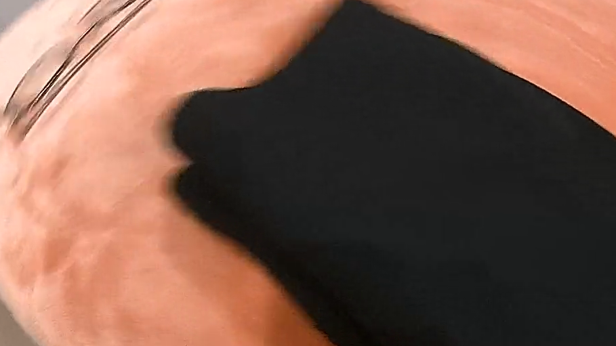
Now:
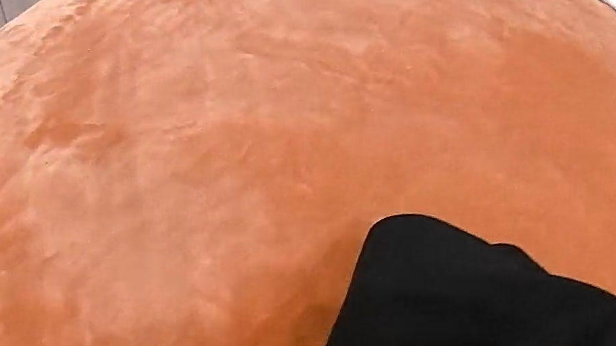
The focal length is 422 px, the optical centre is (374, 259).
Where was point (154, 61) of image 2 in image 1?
out of view
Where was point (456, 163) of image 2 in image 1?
out of view
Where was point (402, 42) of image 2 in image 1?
out of view
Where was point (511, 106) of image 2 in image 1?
out of view
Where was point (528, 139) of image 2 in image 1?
out of view
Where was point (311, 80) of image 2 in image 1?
[571, 49]
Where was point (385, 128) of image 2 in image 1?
out of view
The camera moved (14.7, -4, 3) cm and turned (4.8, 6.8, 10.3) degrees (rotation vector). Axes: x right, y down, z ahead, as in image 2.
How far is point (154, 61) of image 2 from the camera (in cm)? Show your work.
Match in image 1: out of view, so can't triangulate
Depth by eye ≈ 26.6 cm
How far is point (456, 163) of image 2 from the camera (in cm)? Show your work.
Match in image 1: out of view, so can't triangulate
Depth by eye ≈ 29.9 cm
